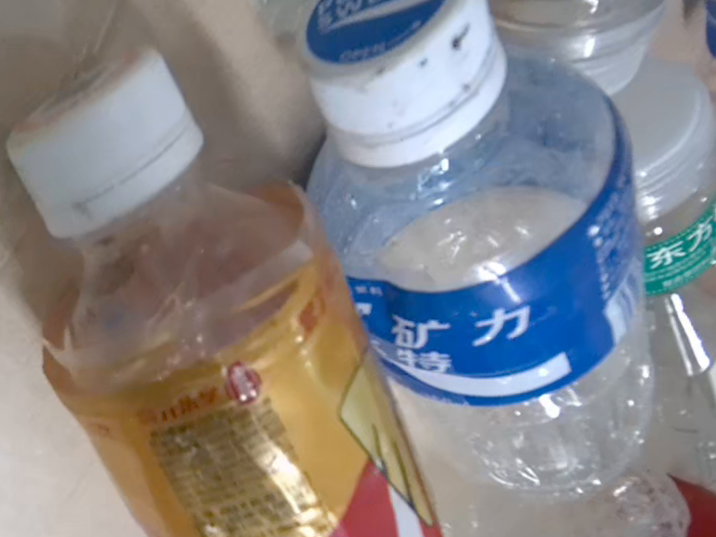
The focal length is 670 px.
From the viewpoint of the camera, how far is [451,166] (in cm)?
14.2

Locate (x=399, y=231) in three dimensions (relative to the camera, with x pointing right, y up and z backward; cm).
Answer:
(0.6, 0.7, -14.5)

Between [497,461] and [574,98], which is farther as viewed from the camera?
[497,461]

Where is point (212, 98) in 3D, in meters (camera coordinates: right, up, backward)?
(-0.031, 0.034, -0.146)

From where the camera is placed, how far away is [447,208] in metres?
0.14

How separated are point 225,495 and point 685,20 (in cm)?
26.1

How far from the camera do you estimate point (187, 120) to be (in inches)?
4.29

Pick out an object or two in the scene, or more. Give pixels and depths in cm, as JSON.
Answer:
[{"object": "blue-labelled bottle", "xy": [501, 310], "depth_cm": 14.5}, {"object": "gold-and-red labelled bottle", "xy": [241, 434], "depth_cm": 10.7}]

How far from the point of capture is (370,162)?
135mm

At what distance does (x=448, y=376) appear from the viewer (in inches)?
6.43

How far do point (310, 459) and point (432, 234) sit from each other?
50 mm

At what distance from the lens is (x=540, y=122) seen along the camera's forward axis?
0.15m

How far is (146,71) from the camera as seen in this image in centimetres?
10.2

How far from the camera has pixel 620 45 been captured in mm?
184

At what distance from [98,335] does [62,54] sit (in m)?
0.05

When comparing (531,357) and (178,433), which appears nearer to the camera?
(178,433)

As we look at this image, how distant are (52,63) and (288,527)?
0.09m

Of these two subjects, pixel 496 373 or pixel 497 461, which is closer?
pixel 496 373
